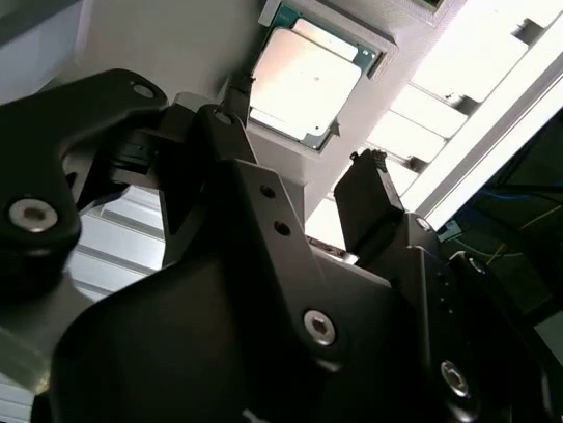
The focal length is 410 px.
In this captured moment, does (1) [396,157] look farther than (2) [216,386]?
Yes

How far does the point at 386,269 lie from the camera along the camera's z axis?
114 millimetres

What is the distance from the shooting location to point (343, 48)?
17.1cm

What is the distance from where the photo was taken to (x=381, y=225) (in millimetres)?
135

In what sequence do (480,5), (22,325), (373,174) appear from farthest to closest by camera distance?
1. (480,5)
2. (373,174)
3. (22,325)

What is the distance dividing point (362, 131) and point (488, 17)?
73 mm

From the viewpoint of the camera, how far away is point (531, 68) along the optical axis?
0.634 feet

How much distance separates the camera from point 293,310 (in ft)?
0.222

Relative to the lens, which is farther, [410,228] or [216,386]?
[410,228]

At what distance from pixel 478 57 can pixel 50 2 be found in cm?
18.5

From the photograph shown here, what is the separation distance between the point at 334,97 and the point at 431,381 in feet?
0.447

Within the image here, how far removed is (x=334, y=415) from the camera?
65 mm

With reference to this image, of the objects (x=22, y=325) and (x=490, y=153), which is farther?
(x=490, y=153)

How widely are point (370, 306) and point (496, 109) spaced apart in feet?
0.536

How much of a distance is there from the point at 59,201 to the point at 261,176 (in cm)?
4.3

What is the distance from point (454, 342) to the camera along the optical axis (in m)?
0.085

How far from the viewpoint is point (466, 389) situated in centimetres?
7.5

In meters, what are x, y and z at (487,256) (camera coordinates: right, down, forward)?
(0.697, 0.152, 1.398)

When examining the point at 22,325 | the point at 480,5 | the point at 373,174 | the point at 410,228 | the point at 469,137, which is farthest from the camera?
the point at 469,137

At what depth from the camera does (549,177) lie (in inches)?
45.82

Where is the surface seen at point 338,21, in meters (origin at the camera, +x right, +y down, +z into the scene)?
(0.023, -0.077, 0.165)

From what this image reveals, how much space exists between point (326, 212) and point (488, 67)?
0.376 feet

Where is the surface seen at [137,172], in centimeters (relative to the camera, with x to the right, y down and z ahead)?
(-3.7, -1.0, 10.6)
